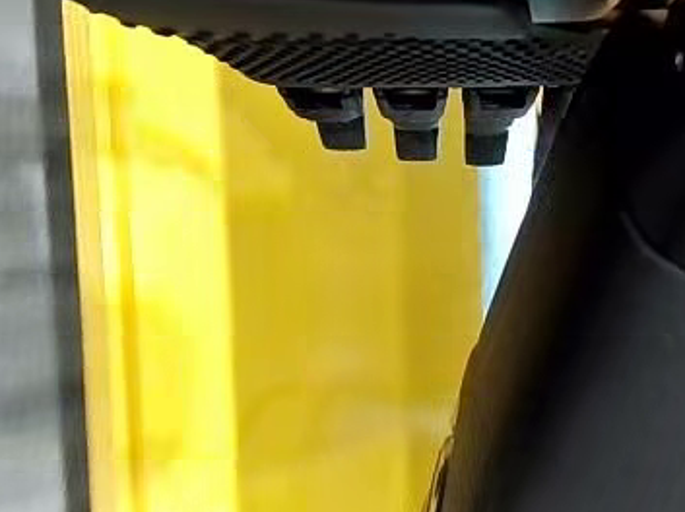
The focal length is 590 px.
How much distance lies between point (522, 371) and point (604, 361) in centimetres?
1.1

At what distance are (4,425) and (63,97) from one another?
0.303m

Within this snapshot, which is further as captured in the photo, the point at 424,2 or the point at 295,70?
the point at 295,70

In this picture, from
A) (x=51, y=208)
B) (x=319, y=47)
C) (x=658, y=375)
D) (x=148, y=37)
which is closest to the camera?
(x=658, y=375)

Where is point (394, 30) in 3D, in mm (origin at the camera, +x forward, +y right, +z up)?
(71, 6, 28)

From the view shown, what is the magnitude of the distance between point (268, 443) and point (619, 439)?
1.677 feet

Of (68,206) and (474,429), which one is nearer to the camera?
(474,429)

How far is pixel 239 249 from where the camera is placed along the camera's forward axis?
51.6cm

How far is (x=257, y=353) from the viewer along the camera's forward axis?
1.753ft

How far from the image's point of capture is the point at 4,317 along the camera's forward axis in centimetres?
60.4

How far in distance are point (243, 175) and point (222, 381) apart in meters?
0.168

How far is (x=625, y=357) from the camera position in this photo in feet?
0.202

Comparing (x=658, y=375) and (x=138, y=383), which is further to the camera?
(x=138, y=383)

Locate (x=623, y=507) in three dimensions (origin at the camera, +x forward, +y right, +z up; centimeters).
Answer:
(7.0, 3.5, -3.1)

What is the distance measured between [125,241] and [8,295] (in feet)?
0.674

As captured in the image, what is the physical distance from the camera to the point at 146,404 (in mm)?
481

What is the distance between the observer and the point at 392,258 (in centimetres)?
63.1

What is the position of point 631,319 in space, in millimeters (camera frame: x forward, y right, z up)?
(60, 31, -7)

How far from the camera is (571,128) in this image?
0.062m

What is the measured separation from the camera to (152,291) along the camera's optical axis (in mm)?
476

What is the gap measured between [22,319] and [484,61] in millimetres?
618

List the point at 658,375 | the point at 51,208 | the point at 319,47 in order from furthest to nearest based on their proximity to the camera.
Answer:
the point at 51,208
the point at 319,47
the point at 658,375

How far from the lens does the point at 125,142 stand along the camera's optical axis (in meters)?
0.457
